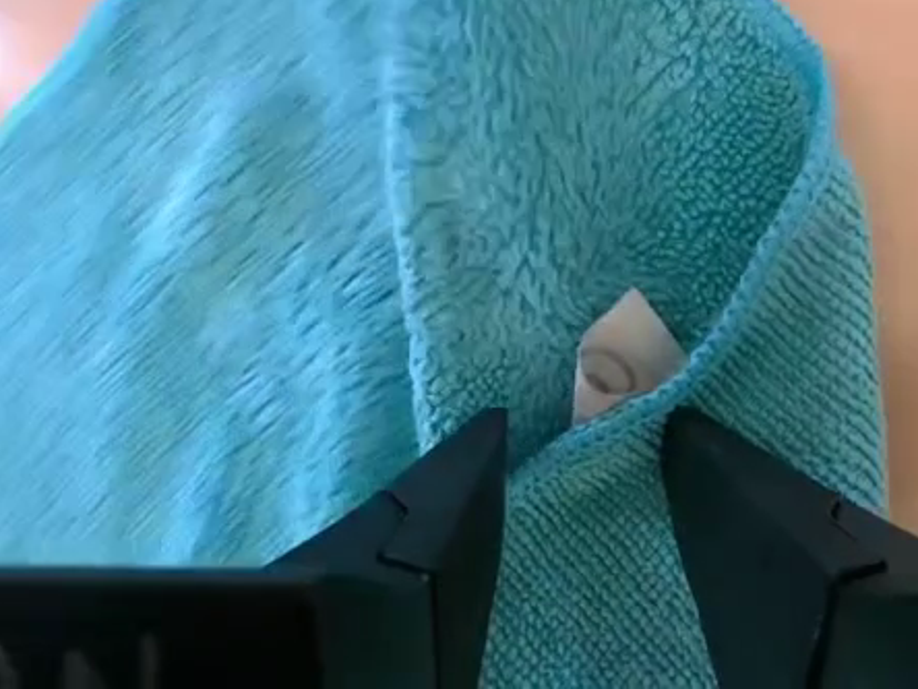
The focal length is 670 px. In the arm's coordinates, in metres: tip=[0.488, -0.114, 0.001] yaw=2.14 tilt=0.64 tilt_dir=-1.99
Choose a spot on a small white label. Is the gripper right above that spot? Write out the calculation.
Small white label: at (619, 348)
Spot straight below the gripper: (592, 440)
Gap right in the image ≈ 0.005 m
Gap up in the image ≈ 0.015 m
Image right, in the arm's axes = (cos(yaw), sin(yaw)) = (cos(2.14), sin(2.14)) = (-0.539, 0.842)
Image up, in the arm's axes = (-sin(yaw), cos(yaw)) = (-0.842, -0.539)
Move = gap right × image right + gap up × image up = 0.005 × (-0.539, 0.842) + 0.015 × (-0.842, -0.539) = (-0.015, -0.004) m
Goal = tip + move = (0.488, -0.114) + (-0.015, -0.004) = (0.473, -0.118) m
Length of the move = √((-0.015)² + (-0.004)²) = 0.016 m
Lined up (within 0.02 m)? 0.016 < 0.02, so yes
